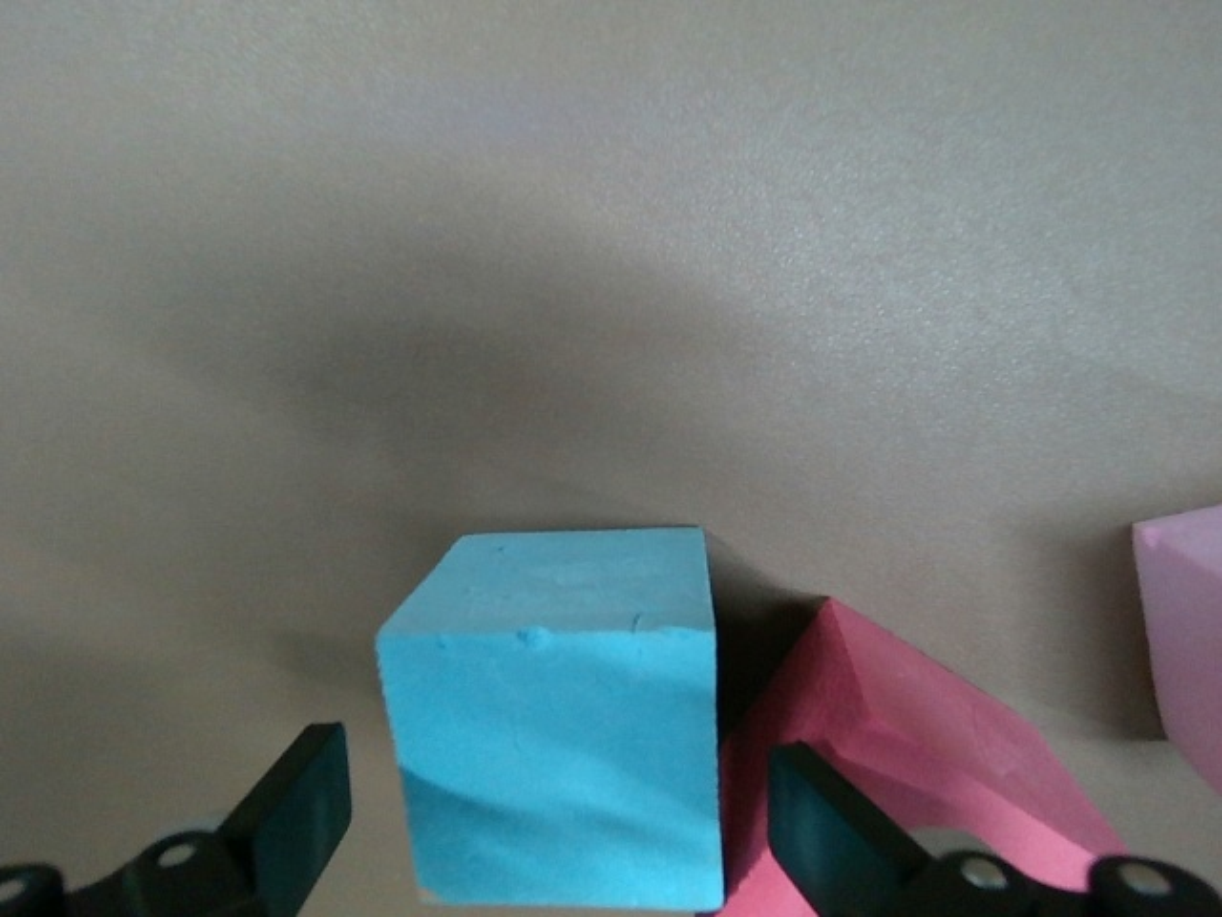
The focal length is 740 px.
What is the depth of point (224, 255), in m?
0.18
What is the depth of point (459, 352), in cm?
17.6
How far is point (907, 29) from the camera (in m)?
0.15
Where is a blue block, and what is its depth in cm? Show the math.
Pixel: (548, 660)
Edge pixels: (392, 729), (715, 718)
Apparent size = sqrt((715 - 392)^2 + (729 - 718)^2) = 323 px
Actual size ≈ 5.7 cm
Depth = focal length * actual size / apparent size = 740 * 5.7 / 323 = 13.1 cm
